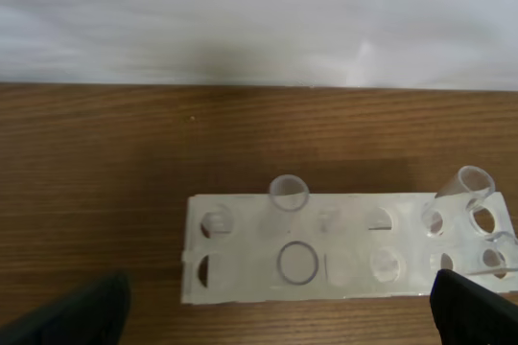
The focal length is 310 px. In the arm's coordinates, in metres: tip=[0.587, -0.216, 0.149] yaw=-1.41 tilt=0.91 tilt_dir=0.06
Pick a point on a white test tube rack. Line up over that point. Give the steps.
White test tube rack: pixel (351, 273)
Going straight down, the gripper lands at: (268, 297)
Gap right in the picture ≈ 0.042 m
Gap up in the picture ≈ 0.013 m
Picture right, in the arm's axes = (cos(yaw), sin(yaw)) = (cos(-1.41), sin(-1.41)) = (0.160, -0.987)
Picture up, in the arm's axes = (-sin(yaw), cos(yaw)) = (0.987, 0.160)
Move = gap right × picture right + gap up × picture up = 0.042 × (0.160, -0.987) + 0.013 × (0.987, 0.160) = (0.020, -0.039) m
New position = tip + move = (0.587, -0.216) + (0.020, -0.039) = (0.607, -0.255) m
Distance to move = √(0.020² + (-0.039)²) = 0.044 m
Lined up before the move (within 0.02 m)? 0.044 ≥ 0.02, so no
